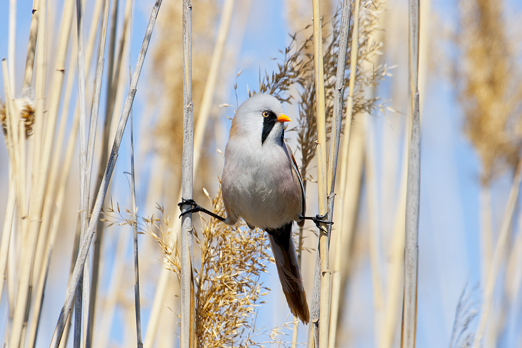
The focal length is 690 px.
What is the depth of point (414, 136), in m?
0.340
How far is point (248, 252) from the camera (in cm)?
41.3
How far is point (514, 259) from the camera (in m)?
0.570
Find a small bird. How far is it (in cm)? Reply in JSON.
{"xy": [264, 189], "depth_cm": 43.9}
